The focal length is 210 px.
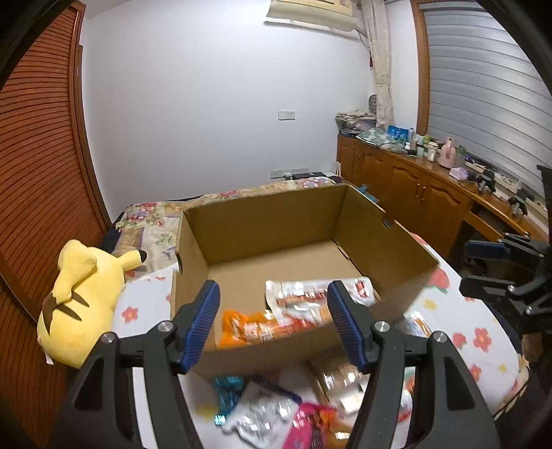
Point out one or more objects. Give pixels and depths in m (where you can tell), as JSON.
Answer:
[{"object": "open cardboard box", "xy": [262, 214], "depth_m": 0.364}, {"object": "orange snack bag", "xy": [248, 328], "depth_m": 0.261}, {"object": "yellow plush toy", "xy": [81, 297]}, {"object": "slatted wooden wardrobe", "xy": [38, 145]}, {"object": "wooden cabinet", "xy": [414, 187], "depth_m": 1.262}]

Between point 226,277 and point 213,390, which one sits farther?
point 226,277

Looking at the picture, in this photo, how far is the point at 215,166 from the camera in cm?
189.8

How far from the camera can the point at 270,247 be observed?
0.407 metres

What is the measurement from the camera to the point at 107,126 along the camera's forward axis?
130.8cm

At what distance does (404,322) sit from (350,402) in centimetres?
15.5

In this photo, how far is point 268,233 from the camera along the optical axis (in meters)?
0.388

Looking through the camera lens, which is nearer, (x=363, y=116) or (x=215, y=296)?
(x=215, y=296)

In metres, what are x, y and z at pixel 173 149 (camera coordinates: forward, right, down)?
(1.675, -0.916, -0.724)

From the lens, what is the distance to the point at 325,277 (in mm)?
358

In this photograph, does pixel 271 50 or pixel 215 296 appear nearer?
pixel 215 296

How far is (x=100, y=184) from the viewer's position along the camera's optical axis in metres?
1.553

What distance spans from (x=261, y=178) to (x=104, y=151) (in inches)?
64.82

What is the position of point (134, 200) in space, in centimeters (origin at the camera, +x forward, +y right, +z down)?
(178.6, -140.8, -29.2)

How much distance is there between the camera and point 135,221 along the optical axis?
99.2 cm

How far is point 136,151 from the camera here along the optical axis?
1.556 meters

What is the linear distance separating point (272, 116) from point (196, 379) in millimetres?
2014

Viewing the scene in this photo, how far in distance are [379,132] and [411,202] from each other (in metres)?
0.779
